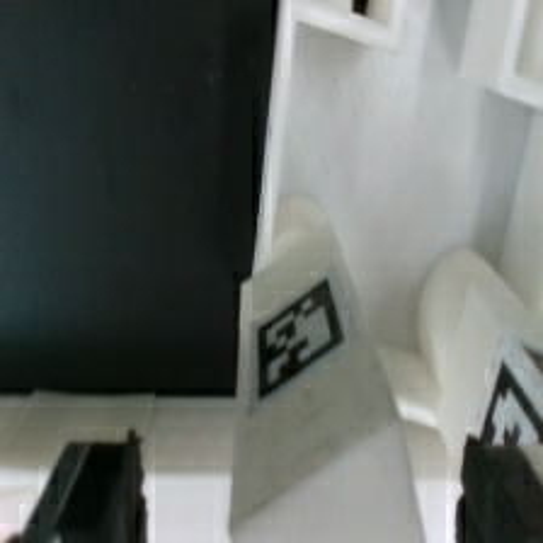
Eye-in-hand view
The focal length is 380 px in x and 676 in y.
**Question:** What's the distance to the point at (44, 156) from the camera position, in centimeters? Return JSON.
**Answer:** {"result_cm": 14.0}

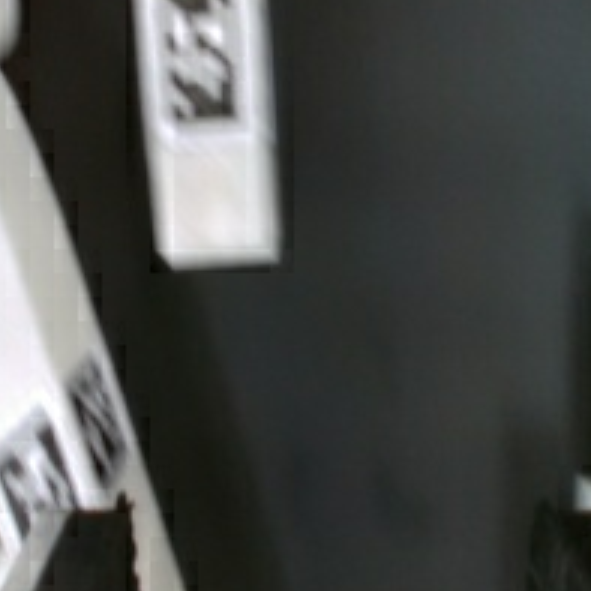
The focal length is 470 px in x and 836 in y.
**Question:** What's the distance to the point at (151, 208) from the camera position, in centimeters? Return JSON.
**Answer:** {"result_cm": 16.0}

